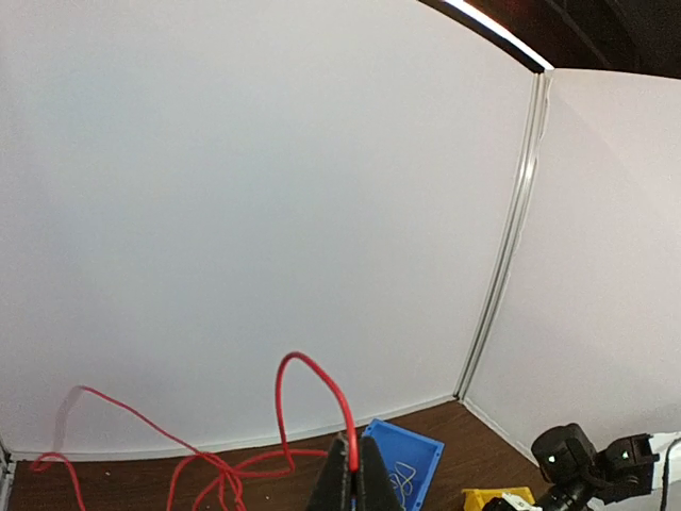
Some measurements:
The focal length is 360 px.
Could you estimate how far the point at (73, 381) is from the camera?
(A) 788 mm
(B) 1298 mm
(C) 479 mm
C
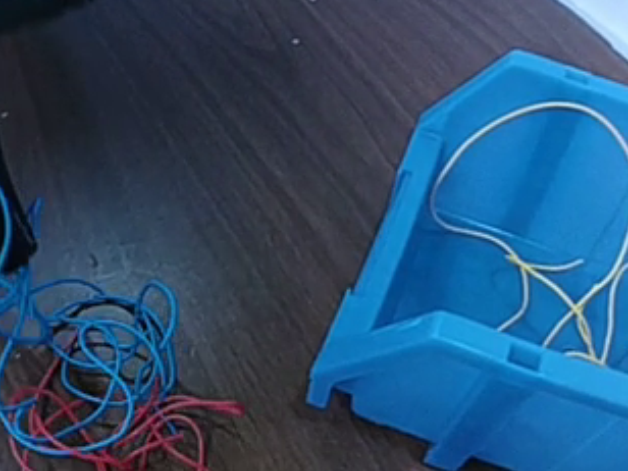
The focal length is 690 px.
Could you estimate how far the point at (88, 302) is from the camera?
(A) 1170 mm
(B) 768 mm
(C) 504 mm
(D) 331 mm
D
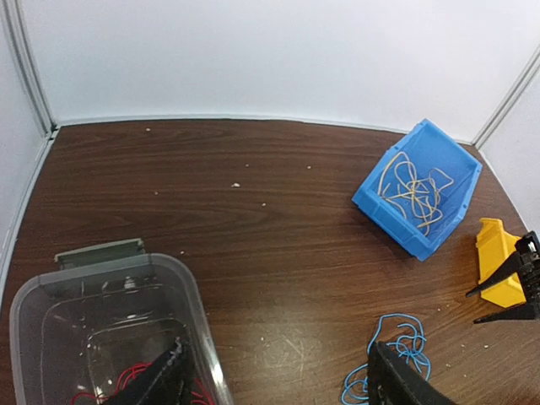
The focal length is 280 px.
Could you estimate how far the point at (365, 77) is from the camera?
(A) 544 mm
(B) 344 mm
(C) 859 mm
A
